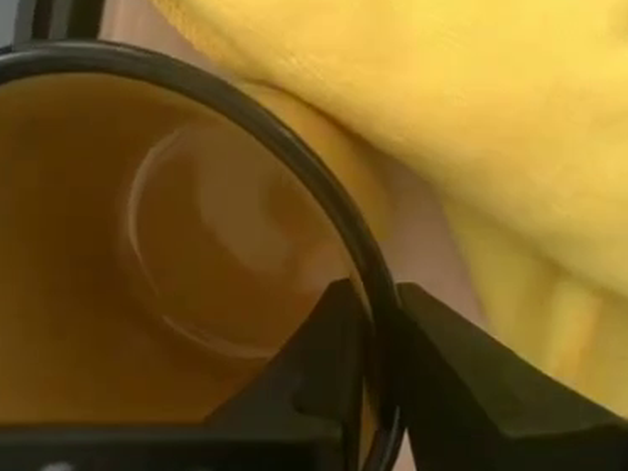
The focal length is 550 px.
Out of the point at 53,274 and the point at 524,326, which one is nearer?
the point at 53,274

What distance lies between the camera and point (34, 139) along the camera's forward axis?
123 mm

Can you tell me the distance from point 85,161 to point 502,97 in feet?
0.354

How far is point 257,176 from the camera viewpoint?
155mm

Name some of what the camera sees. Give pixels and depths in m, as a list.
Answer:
- yellow cloth (590, 102): 0.138 m

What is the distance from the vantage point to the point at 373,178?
0.540 ft

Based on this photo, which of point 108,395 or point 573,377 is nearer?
point 108,395

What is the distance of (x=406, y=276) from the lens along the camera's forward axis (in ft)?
0.593

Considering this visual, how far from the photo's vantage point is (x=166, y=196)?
157 millimetres

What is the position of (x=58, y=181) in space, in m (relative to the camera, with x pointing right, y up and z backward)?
(-0.063, 0.013, -0.137)

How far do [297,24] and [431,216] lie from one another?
7.2 cm

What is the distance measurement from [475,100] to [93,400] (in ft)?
0.405

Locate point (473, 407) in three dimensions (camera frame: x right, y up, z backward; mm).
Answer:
(18, -19, -61)

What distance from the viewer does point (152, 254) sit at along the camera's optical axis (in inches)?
6.36

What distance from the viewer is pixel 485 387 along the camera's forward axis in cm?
6.4

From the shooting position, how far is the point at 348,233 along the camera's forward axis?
0.094 metres

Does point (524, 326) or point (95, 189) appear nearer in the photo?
point (95, 189)

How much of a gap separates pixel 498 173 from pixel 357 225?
67 millimetres
